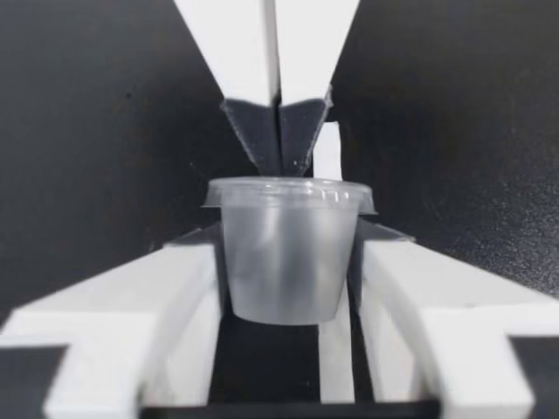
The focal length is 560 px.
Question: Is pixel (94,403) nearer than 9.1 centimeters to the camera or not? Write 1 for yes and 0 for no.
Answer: 1

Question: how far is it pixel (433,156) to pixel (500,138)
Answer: 2.1 centimeters.

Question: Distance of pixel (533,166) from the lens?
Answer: 16.1 centimeters.

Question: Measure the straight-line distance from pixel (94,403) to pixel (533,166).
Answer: 14.1 centimeters.

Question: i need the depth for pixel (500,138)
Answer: 16.4 centimeters.

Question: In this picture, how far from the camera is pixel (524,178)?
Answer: 15.9 centimeters.

